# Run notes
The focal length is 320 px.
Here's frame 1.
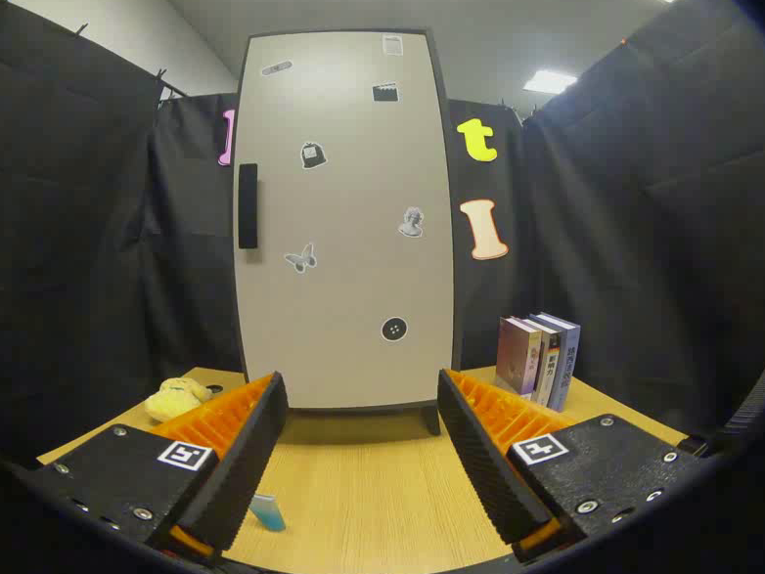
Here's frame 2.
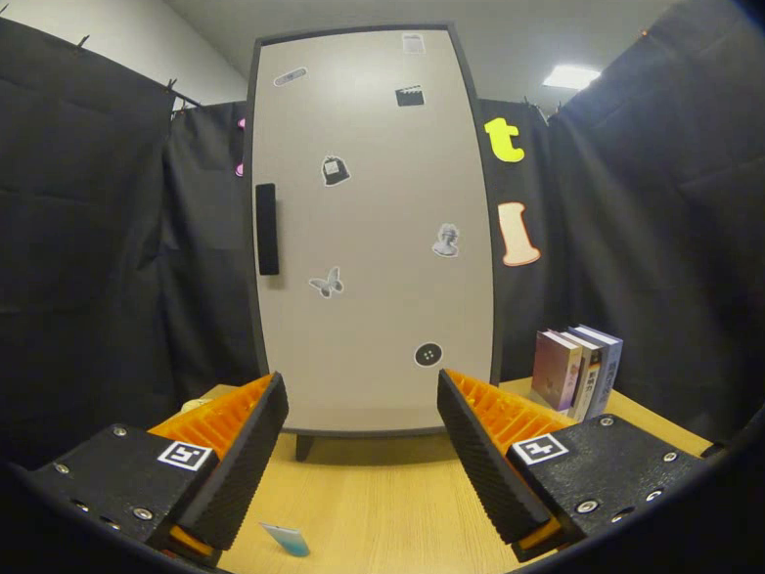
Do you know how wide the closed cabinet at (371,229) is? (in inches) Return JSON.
{"value_in": 13.6}
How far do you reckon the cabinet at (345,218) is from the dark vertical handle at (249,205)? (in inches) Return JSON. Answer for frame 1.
{"value_in": 6.2}
